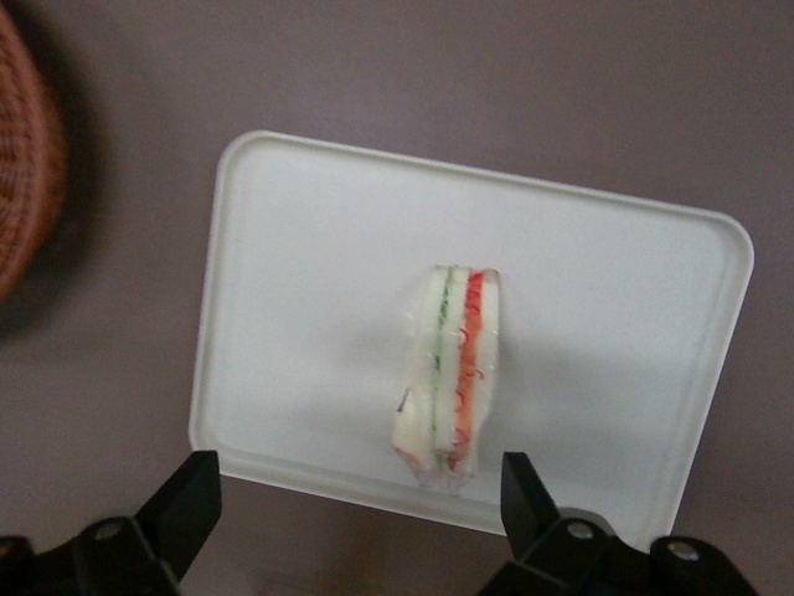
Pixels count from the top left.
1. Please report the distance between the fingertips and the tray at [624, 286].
25.3 cm.
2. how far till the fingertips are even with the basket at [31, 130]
16.9 cm.
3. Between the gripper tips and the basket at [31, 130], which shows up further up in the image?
The basket at [31, 130].
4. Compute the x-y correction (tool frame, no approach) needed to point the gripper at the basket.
Left: 22.3 cm, up: 13.7 cm.
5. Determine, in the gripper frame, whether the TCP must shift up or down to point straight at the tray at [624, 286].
Up.
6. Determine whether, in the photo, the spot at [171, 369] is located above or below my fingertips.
Above.
